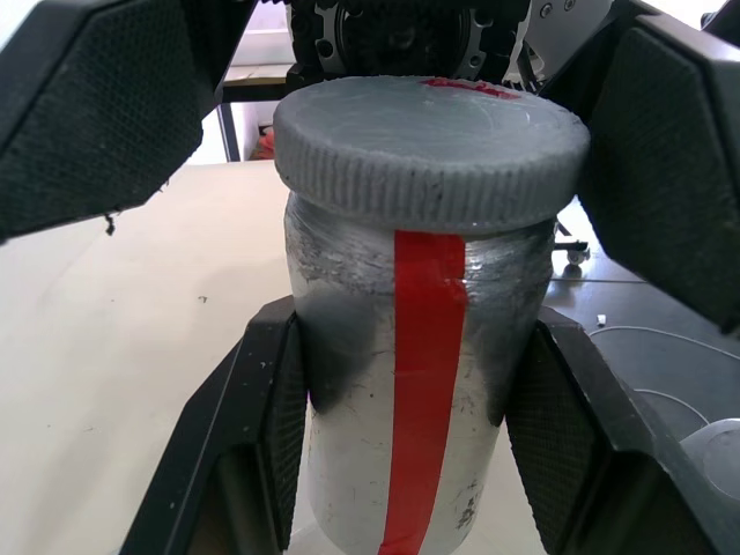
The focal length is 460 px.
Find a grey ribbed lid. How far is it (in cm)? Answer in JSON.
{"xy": [407, 153], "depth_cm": 5.6}
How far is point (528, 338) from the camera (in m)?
0.077
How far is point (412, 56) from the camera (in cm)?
10.5
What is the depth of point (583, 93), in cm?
8.6
